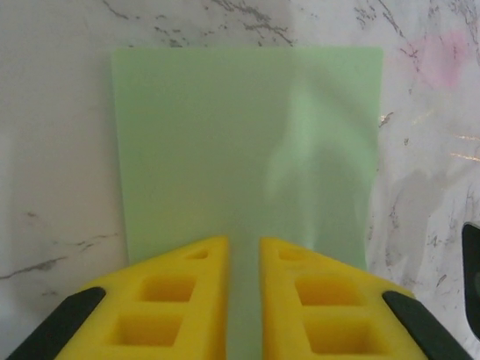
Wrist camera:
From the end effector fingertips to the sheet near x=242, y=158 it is 2.7 centimeters.
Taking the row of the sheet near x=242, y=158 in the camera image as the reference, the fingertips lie below it.
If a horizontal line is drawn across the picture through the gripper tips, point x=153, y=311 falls below it.
